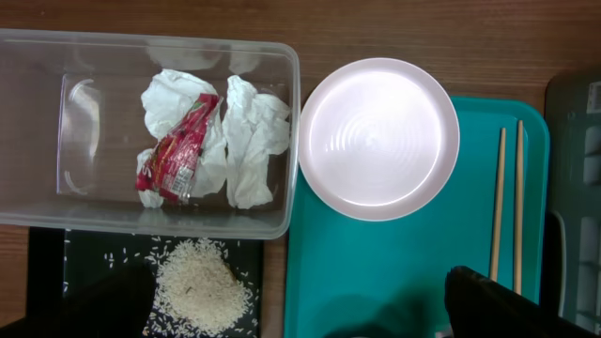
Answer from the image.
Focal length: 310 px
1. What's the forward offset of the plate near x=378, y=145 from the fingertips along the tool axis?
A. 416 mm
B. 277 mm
B.
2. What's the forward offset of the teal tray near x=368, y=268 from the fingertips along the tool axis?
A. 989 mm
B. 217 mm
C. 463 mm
B.
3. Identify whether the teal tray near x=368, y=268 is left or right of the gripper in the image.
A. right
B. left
A.
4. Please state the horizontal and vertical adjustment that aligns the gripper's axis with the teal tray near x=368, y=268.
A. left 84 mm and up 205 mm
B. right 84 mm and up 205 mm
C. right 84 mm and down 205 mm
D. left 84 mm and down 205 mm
C.
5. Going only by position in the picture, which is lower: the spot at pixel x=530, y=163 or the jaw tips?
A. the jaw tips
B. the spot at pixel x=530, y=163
A.
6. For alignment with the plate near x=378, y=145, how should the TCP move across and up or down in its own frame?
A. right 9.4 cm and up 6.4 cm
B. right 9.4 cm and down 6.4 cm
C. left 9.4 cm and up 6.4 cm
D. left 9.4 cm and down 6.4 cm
B.
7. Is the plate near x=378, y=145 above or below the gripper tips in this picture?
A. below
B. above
B.
